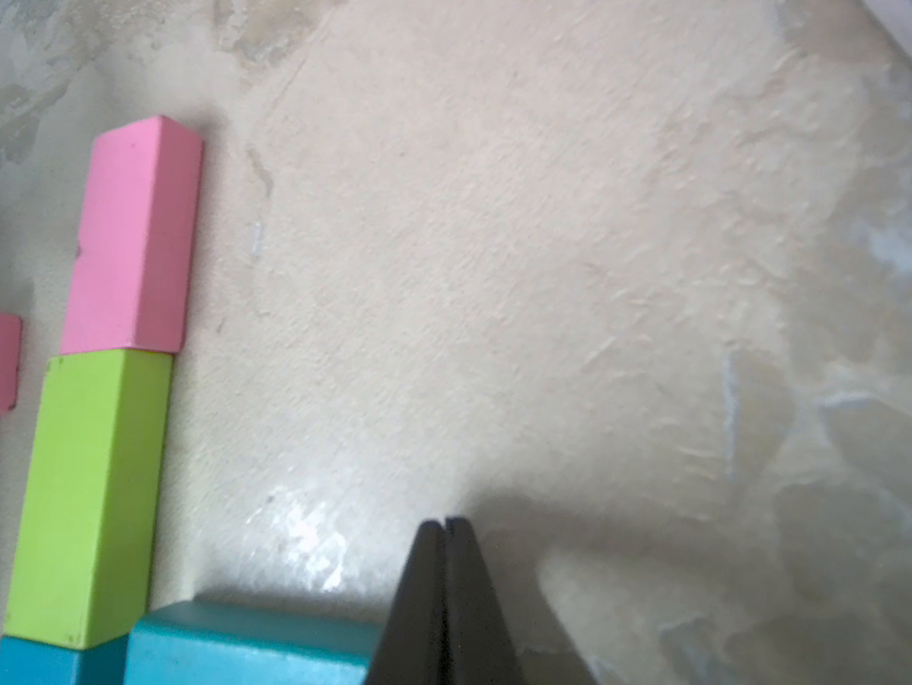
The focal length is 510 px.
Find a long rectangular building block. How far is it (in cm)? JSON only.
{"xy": [84, 544], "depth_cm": 11.7}
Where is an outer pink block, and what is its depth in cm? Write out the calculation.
Pixel: (135, 233)
Opposite edges: (121, 347), (145, 119)
Span in pixels = sqrt((145 - 121)**2 + (347 - 119)**2) = 229 px
Actual span ~ 5.9 cm
Depth = focal length * actual span / span in pixels = 510 * 5.9 / 229 = 13.1 cm
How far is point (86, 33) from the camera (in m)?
0.20
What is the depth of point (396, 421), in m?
0.11
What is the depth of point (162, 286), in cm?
13.5
